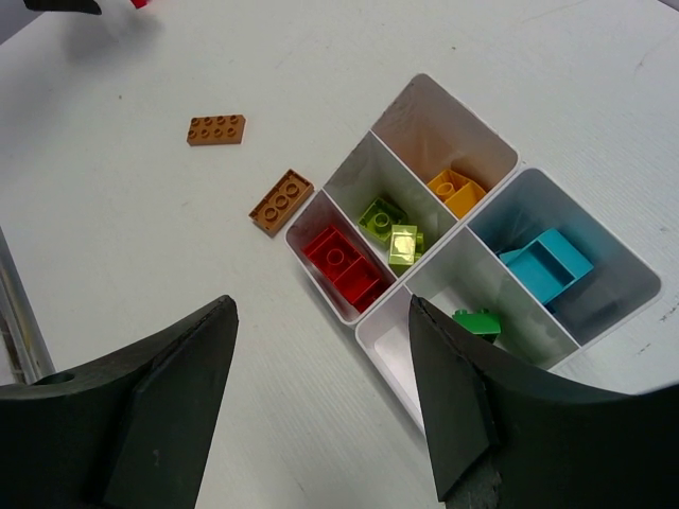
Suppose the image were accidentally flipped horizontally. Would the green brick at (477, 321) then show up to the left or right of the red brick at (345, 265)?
left
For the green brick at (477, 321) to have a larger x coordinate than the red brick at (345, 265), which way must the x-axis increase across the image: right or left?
right
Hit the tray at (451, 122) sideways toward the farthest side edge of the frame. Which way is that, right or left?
left
